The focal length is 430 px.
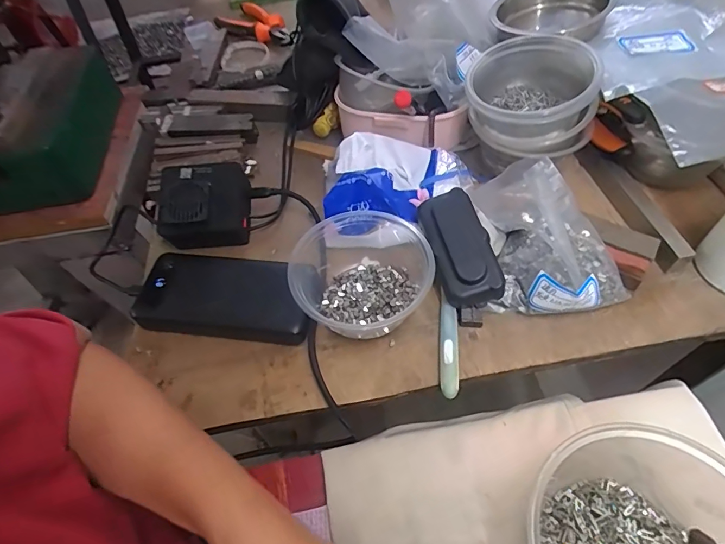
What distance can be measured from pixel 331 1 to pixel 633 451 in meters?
0.469

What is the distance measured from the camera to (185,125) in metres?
0.506

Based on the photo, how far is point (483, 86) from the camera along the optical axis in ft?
1.444

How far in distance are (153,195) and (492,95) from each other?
0.376 metres

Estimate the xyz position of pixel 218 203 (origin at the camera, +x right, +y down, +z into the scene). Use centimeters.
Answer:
(-13.0, -6.2, 39.5)

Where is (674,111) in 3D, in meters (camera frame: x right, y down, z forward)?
(0.250, -0.129, 0.349)

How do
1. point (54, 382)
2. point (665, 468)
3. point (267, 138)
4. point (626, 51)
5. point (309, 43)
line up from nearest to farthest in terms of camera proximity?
point (54, 382)
point (665, 468)
point (626, 51)
point (309, 43)
point (267, 138)

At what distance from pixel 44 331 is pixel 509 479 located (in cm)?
33.7

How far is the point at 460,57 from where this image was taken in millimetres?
445

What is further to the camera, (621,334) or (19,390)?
(621,334)

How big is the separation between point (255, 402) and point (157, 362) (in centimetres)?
9.6

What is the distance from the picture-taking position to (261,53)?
0.651 meters

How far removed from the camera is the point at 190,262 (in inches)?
15.78

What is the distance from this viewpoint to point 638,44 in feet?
1.317

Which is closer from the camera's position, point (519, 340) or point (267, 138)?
point (519, 340)

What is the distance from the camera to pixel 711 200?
0.433 meters

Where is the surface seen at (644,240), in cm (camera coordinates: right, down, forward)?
(24.5, -2.7, 37.8)

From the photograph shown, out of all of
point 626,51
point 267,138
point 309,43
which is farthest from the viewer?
point 267,138

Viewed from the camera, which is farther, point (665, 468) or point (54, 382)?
point (665, 468)

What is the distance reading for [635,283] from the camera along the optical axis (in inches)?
14.71

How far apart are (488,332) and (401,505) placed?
0.150 meters

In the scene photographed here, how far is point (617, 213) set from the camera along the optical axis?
0.441 meters

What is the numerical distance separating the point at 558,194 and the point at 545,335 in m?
0.117
